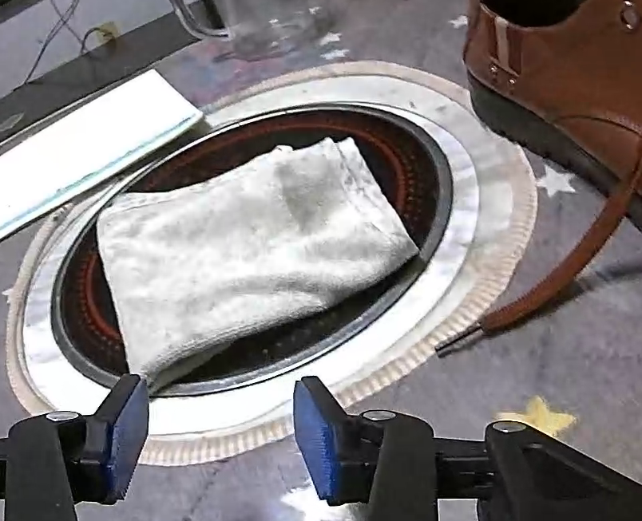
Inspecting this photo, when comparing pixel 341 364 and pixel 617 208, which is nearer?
pixel 617 208

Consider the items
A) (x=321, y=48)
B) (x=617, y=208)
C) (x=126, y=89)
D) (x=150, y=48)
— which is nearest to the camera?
(x=617, y=208)

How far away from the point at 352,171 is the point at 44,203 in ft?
0.792

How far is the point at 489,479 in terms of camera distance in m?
0.092

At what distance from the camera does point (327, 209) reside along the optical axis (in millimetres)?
276

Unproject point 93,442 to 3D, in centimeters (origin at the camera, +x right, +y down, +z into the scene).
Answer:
(-3.9, 3.2, 9.6)

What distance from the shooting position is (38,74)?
208.5cm

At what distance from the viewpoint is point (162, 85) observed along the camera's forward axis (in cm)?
49.1

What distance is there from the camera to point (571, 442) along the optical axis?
16.8 cm

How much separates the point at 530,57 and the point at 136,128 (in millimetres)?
308

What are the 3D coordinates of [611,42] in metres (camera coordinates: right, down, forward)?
(0.114, -0.080, 0.198)

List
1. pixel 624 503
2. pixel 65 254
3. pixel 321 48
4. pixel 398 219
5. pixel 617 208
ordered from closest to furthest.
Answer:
pixel 624 503, pixel 617 208, pixel 398 219, pixel 65 254, pixel 321 48

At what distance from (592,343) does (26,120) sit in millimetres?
1940

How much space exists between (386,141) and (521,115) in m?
0.087

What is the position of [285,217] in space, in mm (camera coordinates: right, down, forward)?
(-17, -20, 281)

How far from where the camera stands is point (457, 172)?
28.9 centimetres

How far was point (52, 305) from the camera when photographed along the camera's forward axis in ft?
1.010

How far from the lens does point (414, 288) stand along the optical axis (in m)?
0.241

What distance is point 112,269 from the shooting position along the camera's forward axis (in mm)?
293

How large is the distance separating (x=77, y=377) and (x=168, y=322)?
5.5 centimetres

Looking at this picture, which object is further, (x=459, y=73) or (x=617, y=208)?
(x=459, y=73)

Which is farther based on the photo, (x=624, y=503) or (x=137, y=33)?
(x=137, y=33)

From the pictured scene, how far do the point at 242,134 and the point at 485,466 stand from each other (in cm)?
32.8
